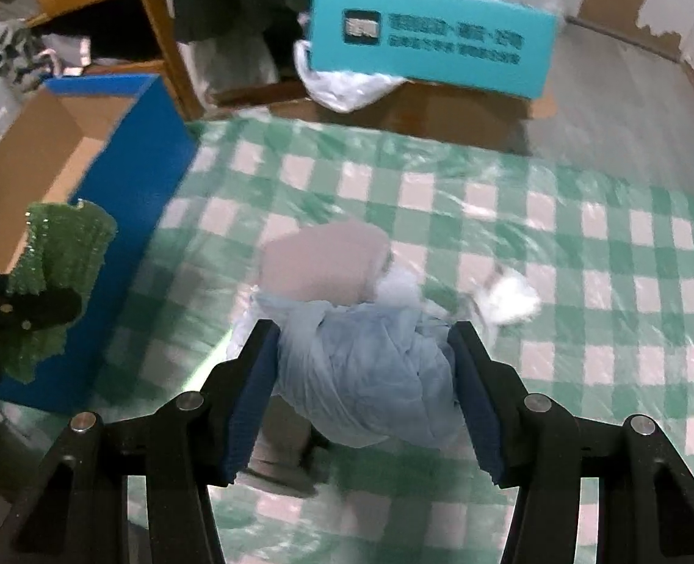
Give me the range from the camera to the green-and-white checked tablecloth @ <594, 232>.
=> 0.301 m
Depth to the teal box @ <429, 39>, please.
=> 0.418 m
Could you estimate how far point <605, 212> is from the camera?
=> 0.301 m
I want to know how far point <314, 531> is from the camera.
=> 0.223 m
what is distance of point <494, 33> to the camera
=> 0.392 m
